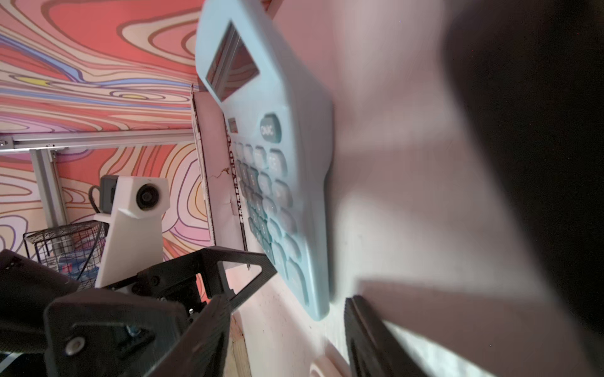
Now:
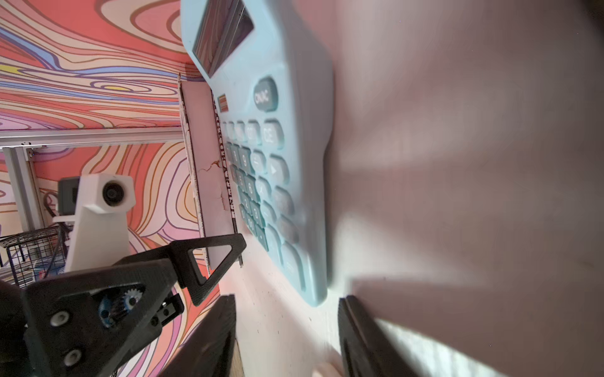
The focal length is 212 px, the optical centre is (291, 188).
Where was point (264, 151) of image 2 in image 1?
[269, 175]
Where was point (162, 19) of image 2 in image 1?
[177, 38]
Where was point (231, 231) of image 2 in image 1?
[240, 238]
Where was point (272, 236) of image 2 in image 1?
[278, 252]
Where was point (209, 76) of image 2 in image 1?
[221, 101]
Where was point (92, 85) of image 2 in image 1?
[112, 94]
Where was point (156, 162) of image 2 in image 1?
[169, 163]
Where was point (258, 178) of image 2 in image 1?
[264, 197]
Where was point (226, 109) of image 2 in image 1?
[235, 131]
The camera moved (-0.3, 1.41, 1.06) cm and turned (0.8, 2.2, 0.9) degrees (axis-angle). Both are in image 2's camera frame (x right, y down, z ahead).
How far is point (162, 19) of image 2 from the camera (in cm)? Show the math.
Same point in image 1: (177, 38)
Lens distortion: small, but non-square pixels can throw off triangulation
Depth by eye ≈ 20.2 cm
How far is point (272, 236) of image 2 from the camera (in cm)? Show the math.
Same point in image 1: (278, 252)
Lens distortion: small
Without the rotation = (278, 252) rotated by (-0.8, -2.2, -0.9) degrees = (271, 256)
Disparity in y = 256 - 236 = 20 px
Pixels from centre = 256 - 188 = 68 px
Depth = (focal length × move down - pixels from centre × move ahead) / disparity = (212 × 1.41 - 68 × 1.06) / 20 = (298.92 - 72.08) / 20 = 226.84 / 20 = 11.3 cm
